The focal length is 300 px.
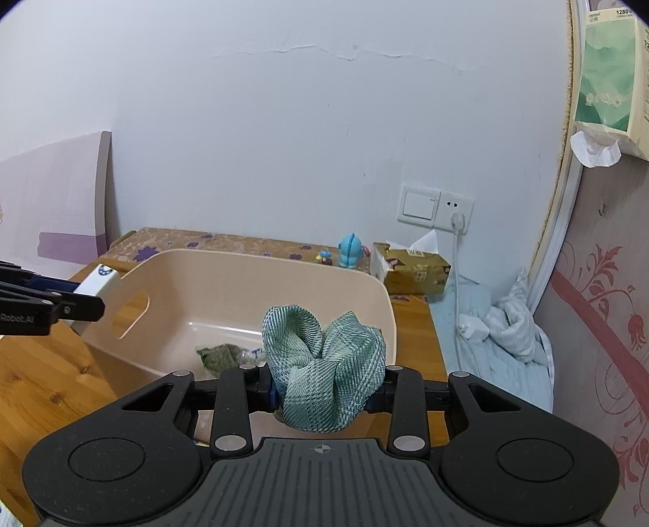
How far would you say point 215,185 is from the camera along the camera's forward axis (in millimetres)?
680

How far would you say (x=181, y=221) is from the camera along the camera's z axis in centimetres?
73.8

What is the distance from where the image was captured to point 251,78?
0.54m

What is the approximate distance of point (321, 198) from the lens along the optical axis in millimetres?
670

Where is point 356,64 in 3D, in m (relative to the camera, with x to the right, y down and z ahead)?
(0.073, -0.464, 0.510)

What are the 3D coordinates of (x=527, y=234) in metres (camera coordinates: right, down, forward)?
(0.524, -0.129, 0.637)

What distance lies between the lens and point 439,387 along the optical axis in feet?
0.29

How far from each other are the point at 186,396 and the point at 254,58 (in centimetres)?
70.2

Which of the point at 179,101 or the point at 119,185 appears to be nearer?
the point at 179,101

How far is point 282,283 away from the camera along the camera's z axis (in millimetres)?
381

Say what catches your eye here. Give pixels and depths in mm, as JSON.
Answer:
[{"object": "crumpled green woven cloth", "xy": [323, 365], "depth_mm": 98}]

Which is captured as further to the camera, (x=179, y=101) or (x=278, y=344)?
(x=179, y=101)

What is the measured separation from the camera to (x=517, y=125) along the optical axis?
51.3cm

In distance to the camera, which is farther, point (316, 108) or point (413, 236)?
point (413, 236)

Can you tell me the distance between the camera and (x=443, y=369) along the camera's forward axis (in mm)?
391

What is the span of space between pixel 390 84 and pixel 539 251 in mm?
552

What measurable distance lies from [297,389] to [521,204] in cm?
74.7

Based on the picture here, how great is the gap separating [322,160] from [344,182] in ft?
0.23
